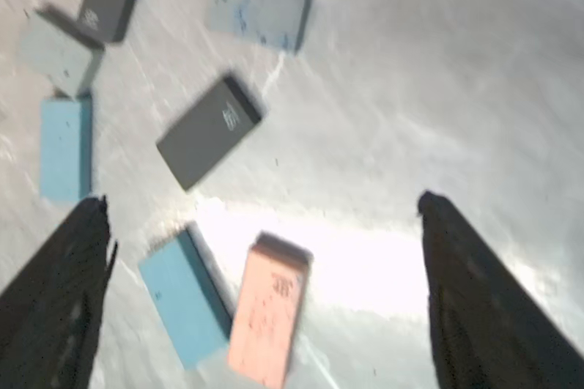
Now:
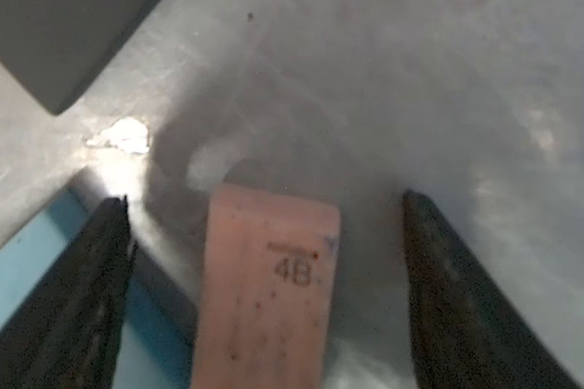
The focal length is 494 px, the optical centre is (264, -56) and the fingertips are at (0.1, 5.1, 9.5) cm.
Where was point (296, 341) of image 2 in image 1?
[279, 324]
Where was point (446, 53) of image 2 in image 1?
[363, 197]
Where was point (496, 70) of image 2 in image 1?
[386, 211]
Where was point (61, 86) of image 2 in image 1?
[189, 179]
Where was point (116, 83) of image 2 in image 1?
[212, 181]
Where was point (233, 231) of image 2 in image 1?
[257, 264]
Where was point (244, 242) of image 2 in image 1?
[261, 271]
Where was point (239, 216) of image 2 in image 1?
[260, 258]
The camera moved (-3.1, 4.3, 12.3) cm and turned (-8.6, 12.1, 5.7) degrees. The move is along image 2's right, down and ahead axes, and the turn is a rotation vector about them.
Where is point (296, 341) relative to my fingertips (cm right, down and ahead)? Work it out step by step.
In image 1: (279, 324)
Lens distortion: small, but non-square pixels can throw off triangulation
Estimated depth: about 9.2 cm
Right of the camera: about 0.6 cm
Down from the camera: about 7.0 cm
Offset = (right, down, depth) - fingertips = (0.6, 7.0, 9.2) - (0.1, 5.1, 9.5) = (0.5, 1.9, -0.3) cm
Would closing now pinch that exact spot? maybe
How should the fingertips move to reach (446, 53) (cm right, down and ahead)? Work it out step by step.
In image 1: (363, 197)
Lens distortion: small
Corrected for the turn = (363, 197) rotated by (8.6, -12.1, -5.7) degrees = (274, 100)
Parallax in x = 274 - 446 = -172 px
Pixels from centre = 274 - 264 = 10 px
Depth = (focal length * move right - pixels from centre * move ahead) / parallax = (494 * (-3.1) - 10 * 12.3) / (-172) = (-1531.4 - 123) / (-172) = -1654.4 / (-172) = 9.6 cm
Right of the camera = (x - centre x) * depth / focal length = (446 - 264) * 9.6 / 494 = 3.5 cm
Down from the camera = (y - centre y) * depth / focal length = (53 - (-56)) * 9.6 / 494 = 2.1 cm
Offset = (right, down, depth) - fingertips = (3.5, 2.1, 9.6) - (0.1, 5.1, 9.5) = (3.4, -3.0, 0.1) cm
Would closing now pinch that exact spot? no
